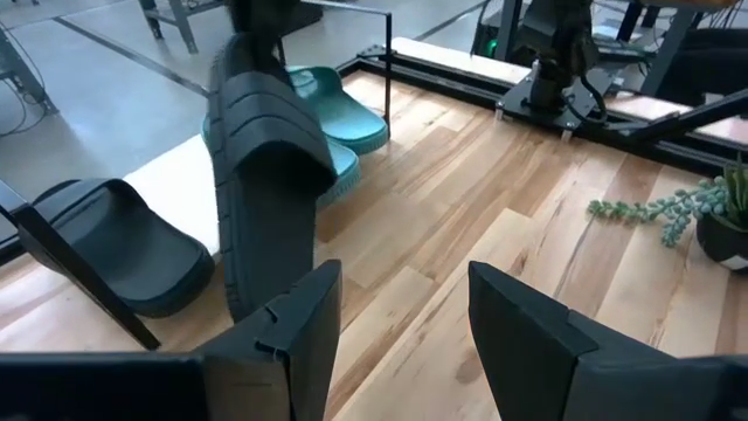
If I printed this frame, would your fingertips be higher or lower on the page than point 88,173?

The fingertips are lower in the frame.

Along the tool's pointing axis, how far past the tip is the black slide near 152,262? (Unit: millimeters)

The black slide near 152,262 is 201 millimeters ahead.

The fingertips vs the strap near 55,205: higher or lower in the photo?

In the photo, the fingertips appear lower than the strap near 55,205.

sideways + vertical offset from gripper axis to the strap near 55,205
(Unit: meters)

The alignment correction needed for the strap near 55,205 in the end effector's frame is 0.306 meters left and 0.054 meters down.

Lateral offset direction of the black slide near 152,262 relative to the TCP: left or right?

Left for the black slide near 152,262.

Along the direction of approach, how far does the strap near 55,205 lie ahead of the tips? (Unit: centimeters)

Looks like 22.8 centimeters.

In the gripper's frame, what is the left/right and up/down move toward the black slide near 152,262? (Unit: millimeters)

It's 209 millimeters left and 99 millimeters down in the gripper's frame.

